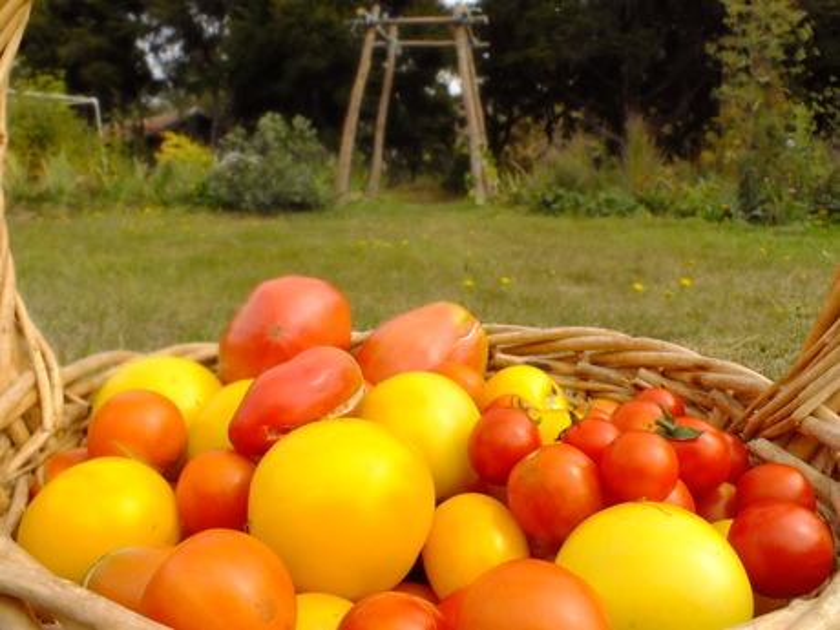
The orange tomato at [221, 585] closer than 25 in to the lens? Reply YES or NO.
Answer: YES.
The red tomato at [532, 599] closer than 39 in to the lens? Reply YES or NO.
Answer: YES.
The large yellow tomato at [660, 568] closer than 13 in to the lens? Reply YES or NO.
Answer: NO.
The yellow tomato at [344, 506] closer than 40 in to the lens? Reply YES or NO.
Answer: YES.
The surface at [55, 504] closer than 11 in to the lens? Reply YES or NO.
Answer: NO.
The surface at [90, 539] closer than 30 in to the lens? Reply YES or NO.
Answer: YES.
